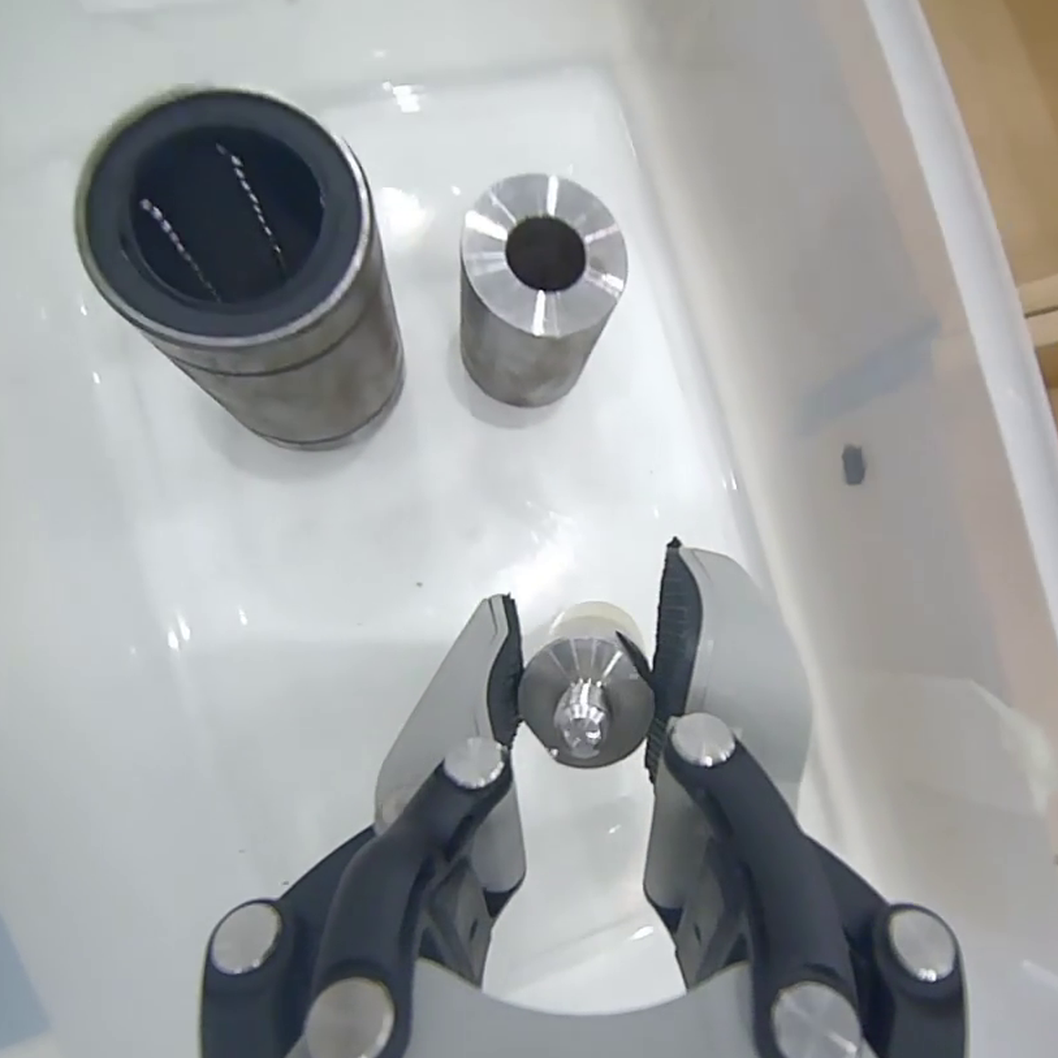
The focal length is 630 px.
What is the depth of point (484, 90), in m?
0.19
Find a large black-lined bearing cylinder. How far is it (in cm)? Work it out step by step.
Location: (224, 221)
Edge pixels: (169, 356), (350, 154)
Size in pixels = √((350 − 169)² + (356 − 154)²) = 271 px
Actual size ≈ 5.0 cm
Depth = focal length × actual size / size in pixels = 630 × 5.0 / 271 = 11.6 cm
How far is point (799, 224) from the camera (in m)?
0.14
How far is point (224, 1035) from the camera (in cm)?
6.1
